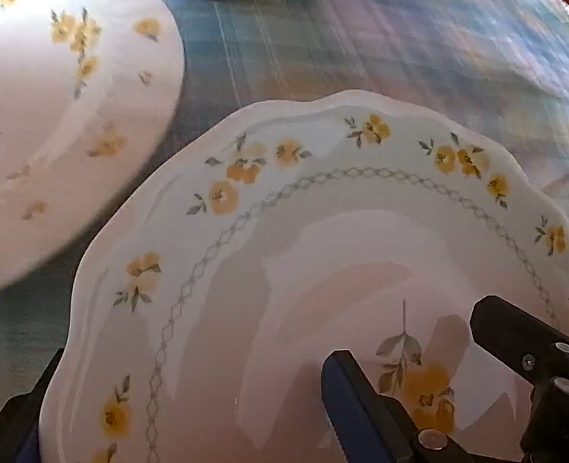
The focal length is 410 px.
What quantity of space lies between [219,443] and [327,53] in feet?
0.661

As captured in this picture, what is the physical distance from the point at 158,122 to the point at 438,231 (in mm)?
112

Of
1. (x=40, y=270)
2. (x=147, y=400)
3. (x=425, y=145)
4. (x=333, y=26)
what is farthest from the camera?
(x=333, y=26)

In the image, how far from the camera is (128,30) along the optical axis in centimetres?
14.3

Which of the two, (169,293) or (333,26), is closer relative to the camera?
(169,293)

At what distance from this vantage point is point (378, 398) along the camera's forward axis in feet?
0.294

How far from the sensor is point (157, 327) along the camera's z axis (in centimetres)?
10.2

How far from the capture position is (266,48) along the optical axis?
20.7cm

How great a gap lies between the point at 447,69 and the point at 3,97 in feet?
0.865

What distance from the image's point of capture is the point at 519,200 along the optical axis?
0.504 feet

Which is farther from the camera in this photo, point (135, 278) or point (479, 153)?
point (479, 153)

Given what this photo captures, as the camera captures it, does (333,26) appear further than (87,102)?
Yes

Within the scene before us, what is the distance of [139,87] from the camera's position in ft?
0.427

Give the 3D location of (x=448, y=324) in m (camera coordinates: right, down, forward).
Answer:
(0.064, 0.035, 0.149)

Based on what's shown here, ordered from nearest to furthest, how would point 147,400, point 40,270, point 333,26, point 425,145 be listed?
point 147,400
point 40,270
point 425,145
point 333,26

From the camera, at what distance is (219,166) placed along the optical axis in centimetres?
11.7

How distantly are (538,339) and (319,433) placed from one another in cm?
7.6

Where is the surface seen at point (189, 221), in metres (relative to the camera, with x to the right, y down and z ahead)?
(-0.026, -0.003, 0.111)

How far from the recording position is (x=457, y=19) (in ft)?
0.991

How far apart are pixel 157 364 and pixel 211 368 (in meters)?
0.017

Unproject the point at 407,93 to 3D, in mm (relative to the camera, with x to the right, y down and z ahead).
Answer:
(73, -78, 223)

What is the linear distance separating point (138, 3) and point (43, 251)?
0.118 m

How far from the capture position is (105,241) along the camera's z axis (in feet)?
0.301
